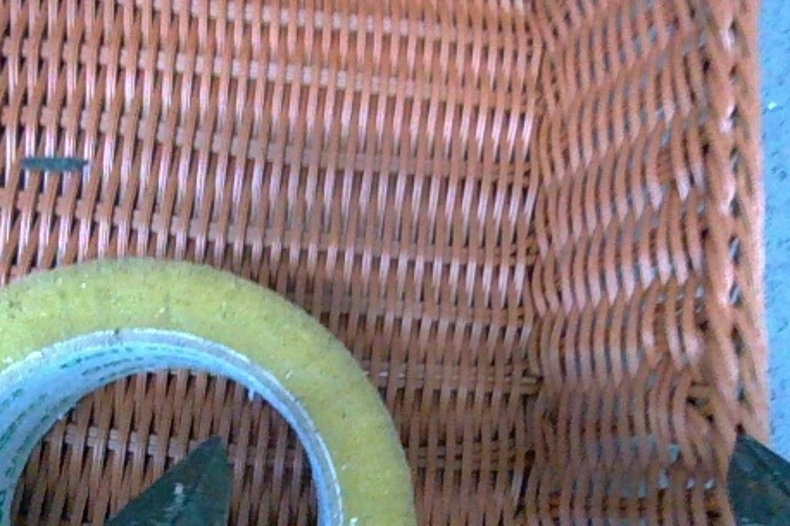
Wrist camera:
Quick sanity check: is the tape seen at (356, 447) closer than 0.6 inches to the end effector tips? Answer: nope
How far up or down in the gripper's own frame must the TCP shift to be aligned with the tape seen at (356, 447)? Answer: down 0.9 inches
